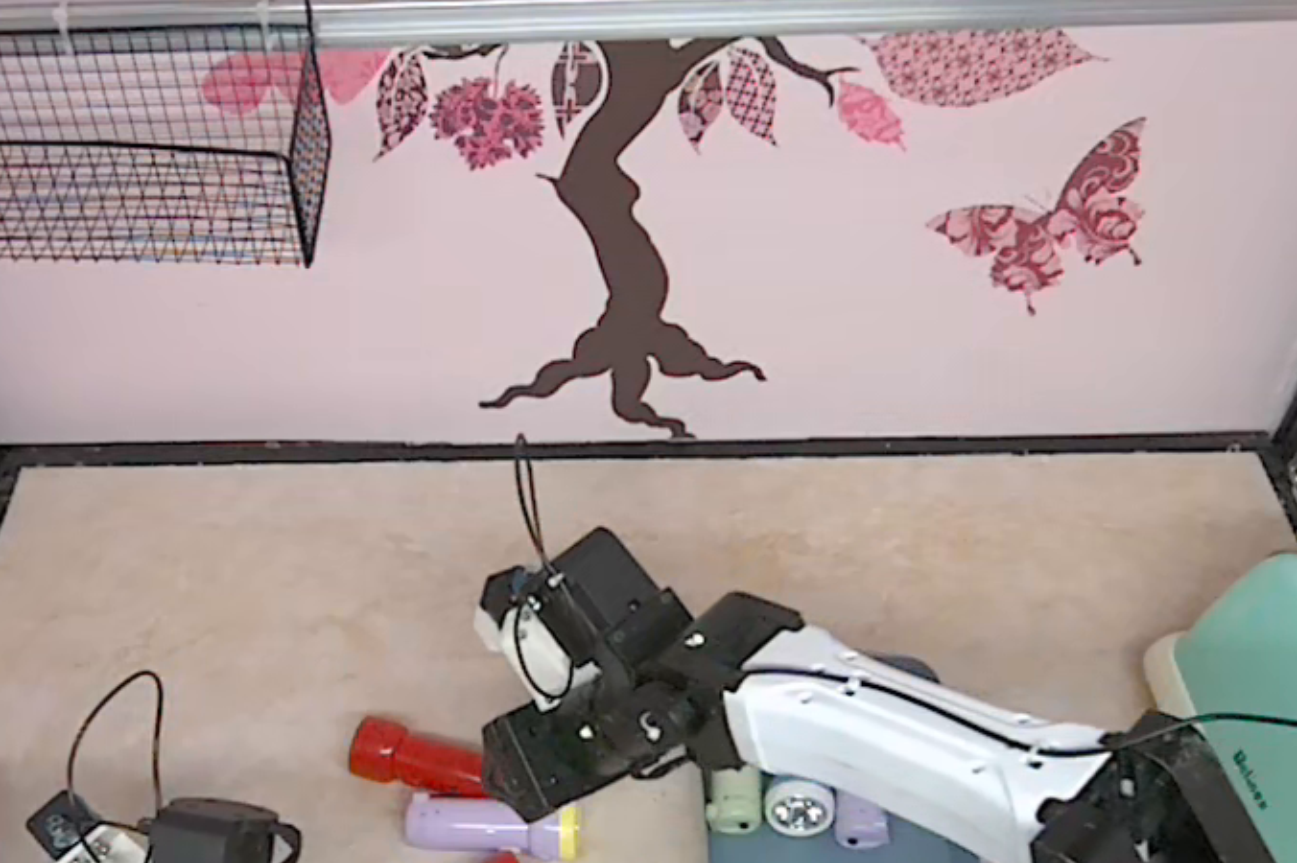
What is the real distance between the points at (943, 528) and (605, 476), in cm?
29.3
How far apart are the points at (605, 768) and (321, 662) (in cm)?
35.9
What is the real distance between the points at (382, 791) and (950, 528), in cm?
52.6
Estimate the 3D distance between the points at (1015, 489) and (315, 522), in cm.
61.3
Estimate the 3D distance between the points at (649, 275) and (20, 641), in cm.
59.1
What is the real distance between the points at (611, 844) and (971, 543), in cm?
42.5
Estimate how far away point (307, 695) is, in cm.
108.0
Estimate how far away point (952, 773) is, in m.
0.586
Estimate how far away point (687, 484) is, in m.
1.226
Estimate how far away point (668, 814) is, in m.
1.002
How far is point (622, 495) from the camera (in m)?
1.208
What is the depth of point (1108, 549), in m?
1.173
